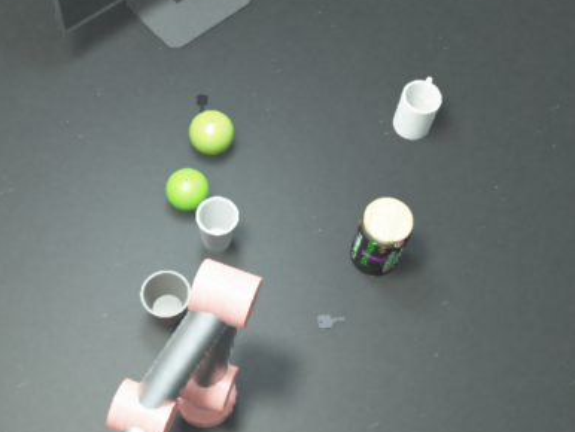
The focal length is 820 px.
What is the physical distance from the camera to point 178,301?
1408mm

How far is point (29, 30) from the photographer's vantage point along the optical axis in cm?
164.3

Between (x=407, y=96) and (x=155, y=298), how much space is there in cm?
61.5

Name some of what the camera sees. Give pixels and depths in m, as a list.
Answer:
- mug [420,100]: 1.601 m
- jar [382,237]: 1.336 m
- cup [216,221]: 1.457 m

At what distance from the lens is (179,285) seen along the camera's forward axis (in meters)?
1.373

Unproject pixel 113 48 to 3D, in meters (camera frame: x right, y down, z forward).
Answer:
(-0.346, -0.334, 1.641)

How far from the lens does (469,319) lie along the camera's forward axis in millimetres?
1443

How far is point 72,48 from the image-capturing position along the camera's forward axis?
1.632m

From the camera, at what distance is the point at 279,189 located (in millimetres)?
1527

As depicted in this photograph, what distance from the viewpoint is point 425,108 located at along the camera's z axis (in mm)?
1609

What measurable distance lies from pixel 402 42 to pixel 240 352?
74.5 cm

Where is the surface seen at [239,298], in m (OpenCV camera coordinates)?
(-0.064, 0.109, 1.080)

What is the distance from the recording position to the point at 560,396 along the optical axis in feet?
4.570

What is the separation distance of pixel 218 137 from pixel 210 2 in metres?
0.368
